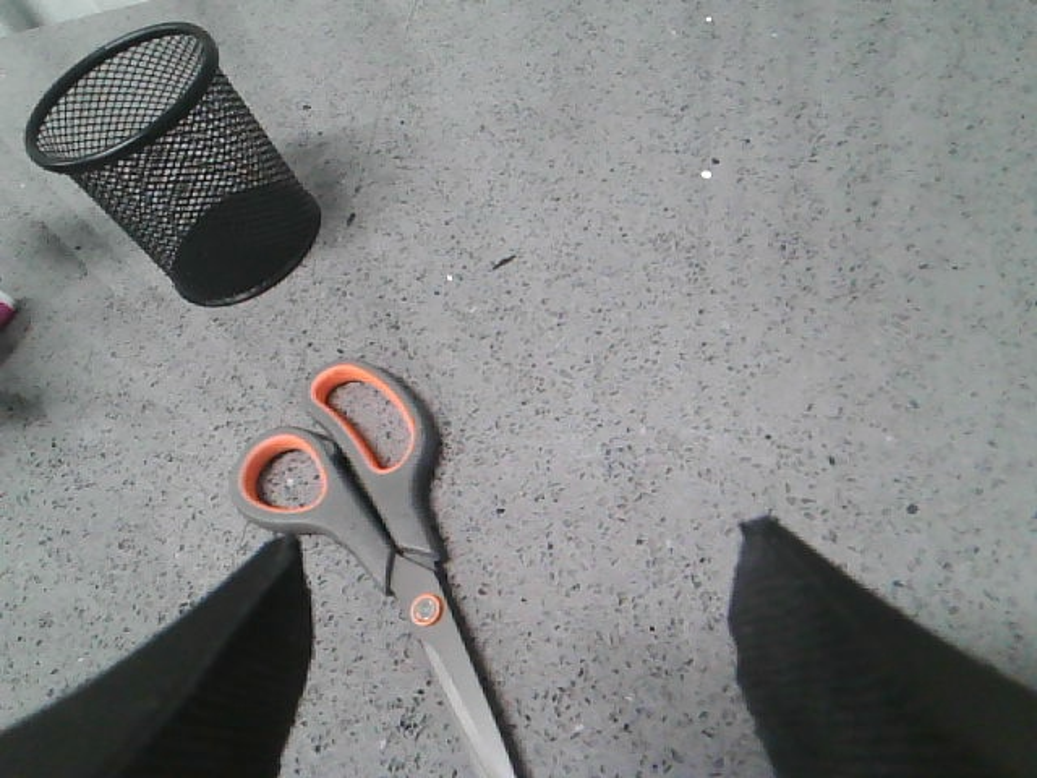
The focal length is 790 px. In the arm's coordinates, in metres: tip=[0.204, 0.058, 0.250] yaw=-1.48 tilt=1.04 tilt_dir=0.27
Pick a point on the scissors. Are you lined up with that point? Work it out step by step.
Scissors: pixel (373, 509)
Going straight down, the gripper lands at: (685, 772)
Offset right in the image ≈ -0.100 m
Offset up in the image ≈ 0.094 m
Image right, in the arm's axes = (cos(yaw), sin(yaw)) = (cos(-1.48), sin(-1.48)) = (0.091, -0.996)
Image up, in the arm's axes = (-sin(yaw), cos(yaw)) = (0.996, 0.091)
Move = offset right × image right + offset up × image up = -0.100 × (0.091, -0.996) + 0.094 × (0.996, 0.091) = (0.085, 0.108) m
New position = tip + move = (0.204, 0.058) + (0.085, 0.108) = (0.289, 0.166) m
Length of the move = √(0.085² + 0.108²) = 0.137 m
Lined up (within 0.02 m)? 0.137 ≥ 0.02, so no
